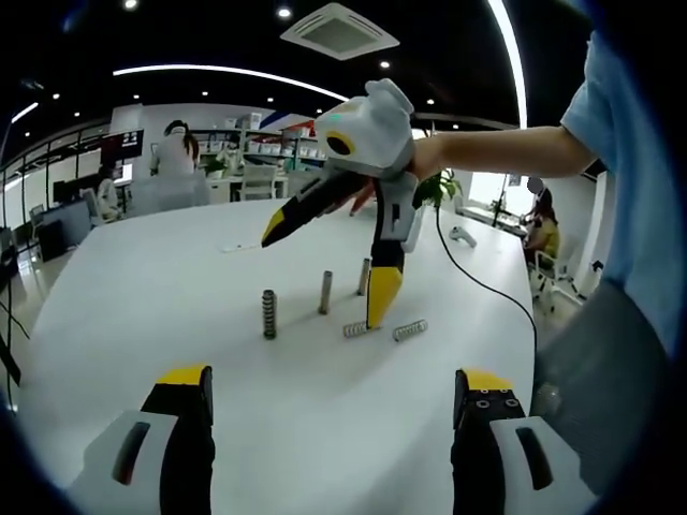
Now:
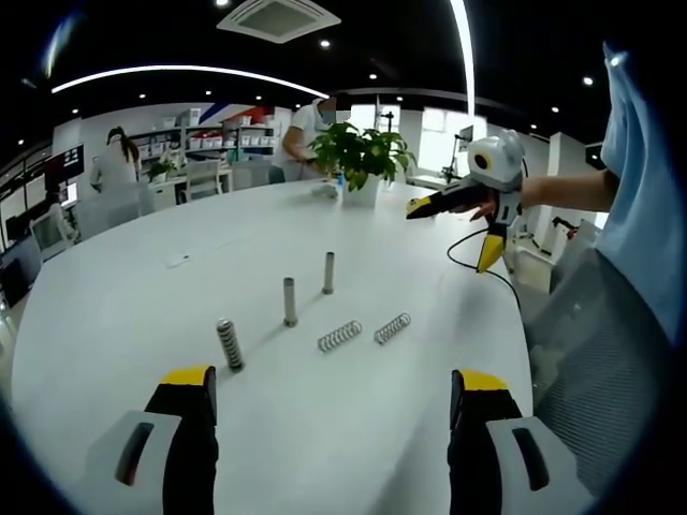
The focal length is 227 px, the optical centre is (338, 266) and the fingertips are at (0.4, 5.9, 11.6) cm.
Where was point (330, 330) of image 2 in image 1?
[355, 321]
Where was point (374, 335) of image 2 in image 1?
[392, 332]
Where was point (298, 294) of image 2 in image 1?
[334, 290]
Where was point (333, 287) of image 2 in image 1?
[365, 290]
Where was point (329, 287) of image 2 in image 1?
[362, 289]
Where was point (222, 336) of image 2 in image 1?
[265, 304]
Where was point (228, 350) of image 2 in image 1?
[267, 317]
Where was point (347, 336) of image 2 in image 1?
[369, 329]
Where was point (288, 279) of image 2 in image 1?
[328, 272]
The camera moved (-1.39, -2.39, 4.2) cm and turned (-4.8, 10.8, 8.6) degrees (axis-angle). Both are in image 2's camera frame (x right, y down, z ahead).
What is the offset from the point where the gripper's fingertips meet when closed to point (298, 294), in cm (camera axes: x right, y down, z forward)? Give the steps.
In image 1: (334, 290)
Lens distortion: small
Corrected for the turn = (334, 290) rotated by (4.8, -10.8, -8.6) degrees = (293, 275)
Parallax in y = 275 - 294 = -19 px
Pixels from centre = 275 - 266 = 9 px
Depth = (focal length * move down - pixels from centre * move ahead) / parallax = (227 * (-2.39) - 9 * 4.2) / (-19) = (-542.53 - 37.8) / (-19) = -580.33 / (-19) = 30.5 cm
Right of the camera = (x - centre x) * depth / focal length = (298 - 338) * 30.5 / 227 = -5.4 cm
Down from the camera = (y - centre y) * depth / focal length = (294 - 266) * 30.5 / 227 = 3.8 cm
Offset = (right, down, depth) - fingertips = (-5.4, 3.8, 30.5) - (0.4, 5.9, 11.6) = (-5.8, -2.1, 18.9) cm
Is that point where the fingertips would close? no
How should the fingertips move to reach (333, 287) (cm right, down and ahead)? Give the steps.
In image 1: (365, 290)
Lens distortion: small
Corrected for the turn = (365, 290) rotated by (4.8, -10.8, -8.6) degrees = (324, 270)
Parallax in y = 270 - 287 = -17 px
Pixels from centre = 270 - 266 = 4 px
Depth = (focal length * move down - pixels from centre * move ahead) / parallax = (227 * (-2.39) - 4 * 4.2) / (-17) = (-542.53 - 16.8) / (-17) = -559.33 / (-17) = 32.9 cm
Right of the camera = (x - centre x) * depth / focal length = (333 - 338) * 32.9 / 227 = -0.7 cm
Down from the camera = (y - centre y) * depth / focal length = (287 - 266) * 32.9 / 227 = 3.0 cm
Offset = (right, down, depth) - fingertips = (-0.7, 3.0, 32.9) - (0.4, 5.9, 11.6) = (-1.1, -2.9, 21.3) cm
Is that point where the fingertips would close? no
